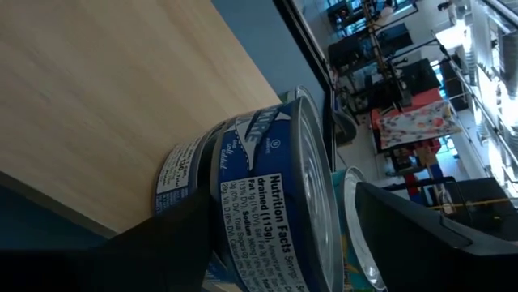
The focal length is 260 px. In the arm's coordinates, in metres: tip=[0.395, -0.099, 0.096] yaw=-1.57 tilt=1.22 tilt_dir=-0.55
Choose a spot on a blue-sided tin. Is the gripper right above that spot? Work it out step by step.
Blue-sided tin: pixel (279, 242)
Going straight down, the gripper lands at: (185, 218)
Error right in the picture ≈ -0.012 m (as if seen from straight overhead; perspective puts the point's pixel right of the landing spot)
Error up in the picture ≈ -0.023 m
Picture right, in the arm's axes = (cos(yaw), sin(yaw)) = (cos(-1.57), sin(-1.57)) = (0.001, -1.000)
Picture up, in the arm's axes = (-sin(yaw), cos(yaw)) = (1.000, 0.001)
Move = error right · picture right + error up · picture up = -0.012 · (0.001, -1.000) + (-0.023) · (1.000, 0.001) = (-0.023, 0.012) m
Target = tip + move = (0.395, -0.099) + (-0.023, 0.012) = (0.372, -0.087) m
Length of the move = √((-0.023)² + 0.012²) = 0.026 m
Lined up (within 0.02 m)? 0.026 ≥ 0.02, so no
